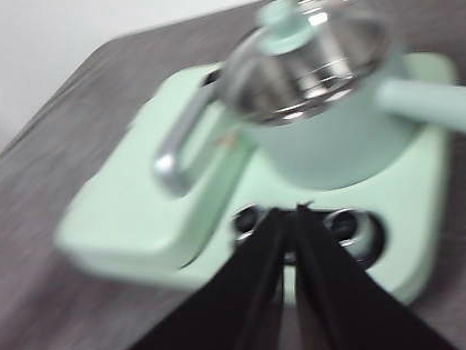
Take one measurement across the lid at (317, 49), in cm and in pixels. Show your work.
Actual span ≈ 15.0 cm
Endpoints: (218, 83), (387, 26)
Apparent span = sqrt((387 - 218)^2 + (83 - 26)^2) = 178 px
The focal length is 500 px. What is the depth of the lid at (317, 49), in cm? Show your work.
Distance from the camera = focal length * actual span / apparent span = 500 * 15.0 / 178 = 42.1 cm
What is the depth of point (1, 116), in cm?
152.8
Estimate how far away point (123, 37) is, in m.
1.089
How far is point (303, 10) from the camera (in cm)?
44.9
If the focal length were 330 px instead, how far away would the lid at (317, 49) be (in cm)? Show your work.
Distance from the camera = focal length * actual span / apparent span = 330 * 15.0 / 178 = 27.8 cm
